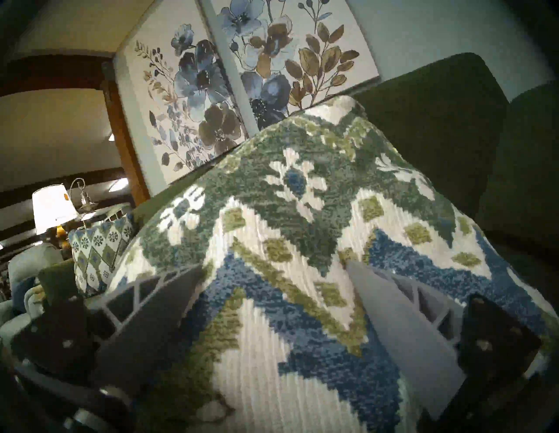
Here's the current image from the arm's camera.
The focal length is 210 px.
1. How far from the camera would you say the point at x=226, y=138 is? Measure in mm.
1196
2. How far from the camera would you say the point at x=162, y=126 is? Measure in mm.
1406
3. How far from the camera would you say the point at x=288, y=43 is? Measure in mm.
888
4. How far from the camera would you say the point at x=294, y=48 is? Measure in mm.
886
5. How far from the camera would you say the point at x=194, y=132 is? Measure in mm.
1287
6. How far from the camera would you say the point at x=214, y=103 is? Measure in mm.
1163
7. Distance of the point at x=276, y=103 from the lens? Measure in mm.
1009
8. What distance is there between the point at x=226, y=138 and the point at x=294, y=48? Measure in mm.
582
